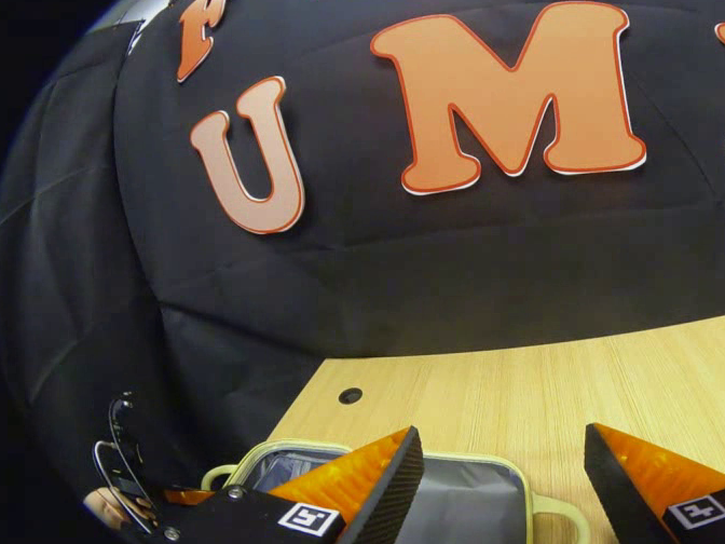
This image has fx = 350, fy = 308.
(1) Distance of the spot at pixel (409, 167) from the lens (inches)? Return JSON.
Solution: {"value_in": 20.1}
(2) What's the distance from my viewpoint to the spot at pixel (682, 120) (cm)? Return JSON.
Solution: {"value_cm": 29.8}
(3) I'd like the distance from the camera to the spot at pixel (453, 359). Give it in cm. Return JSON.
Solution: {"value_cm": 71.3}
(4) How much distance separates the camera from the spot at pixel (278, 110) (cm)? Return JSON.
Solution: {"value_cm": 52.5}
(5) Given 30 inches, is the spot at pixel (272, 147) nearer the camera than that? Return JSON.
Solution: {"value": true}
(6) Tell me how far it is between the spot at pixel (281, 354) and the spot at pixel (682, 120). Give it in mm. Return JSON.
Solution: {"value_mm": 972}
